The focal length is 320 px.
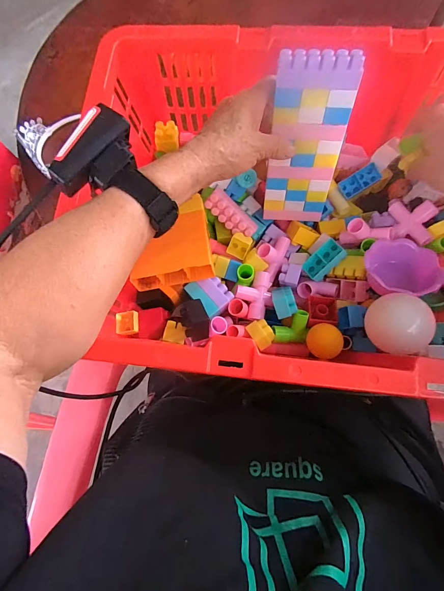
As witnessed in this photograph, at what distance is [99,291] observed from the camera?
0.224 meters

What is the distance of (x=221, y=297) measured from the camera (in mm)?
353

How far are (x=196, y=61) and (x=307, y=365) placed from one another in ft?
1.138

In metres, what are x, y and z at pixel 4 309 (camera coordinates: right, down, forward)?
(-0.130, 0.009, 0.190)

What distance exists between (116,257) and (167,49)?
267mm

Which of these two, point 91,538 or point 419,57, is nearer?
point 91,538

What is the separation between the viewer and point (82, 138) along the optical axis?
0.763 ft

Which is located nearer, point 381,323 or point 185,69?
point 381,323

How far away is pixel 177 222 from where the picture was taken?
35.4 centimetres

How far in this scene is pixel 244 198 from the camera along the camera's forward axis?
419mm

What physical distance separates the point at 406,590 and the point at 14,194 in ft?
2.036

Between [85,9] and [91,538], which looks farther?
[85,9]

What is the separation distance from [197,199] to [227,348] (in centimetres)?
19.9

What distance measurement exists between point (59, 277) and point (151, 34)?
30.0cm

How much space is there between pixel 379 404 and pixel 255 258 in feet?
0.804

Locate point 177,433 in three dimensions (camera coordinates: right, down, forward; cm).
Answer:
(-4.0, 12.5, 28.5)

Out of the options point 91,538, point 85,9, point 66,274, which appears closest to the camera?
point 91,538

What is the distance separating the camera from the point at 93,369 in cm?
36.3

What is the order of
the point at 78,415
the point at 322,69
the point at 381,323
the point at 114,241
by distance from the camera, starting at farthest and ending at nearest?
the point at 78,415 → the point at 381,323 → the point at 322,69 → the point at 114,241

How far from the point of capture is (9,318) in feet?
0.624

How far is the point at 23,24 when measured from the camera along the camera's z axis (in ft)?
4.202

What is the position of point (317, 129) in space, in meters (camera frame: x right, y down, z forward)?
(0.092, -0.160, 0.304)

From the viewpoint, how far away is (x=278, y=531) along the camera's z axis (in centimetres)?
20.7
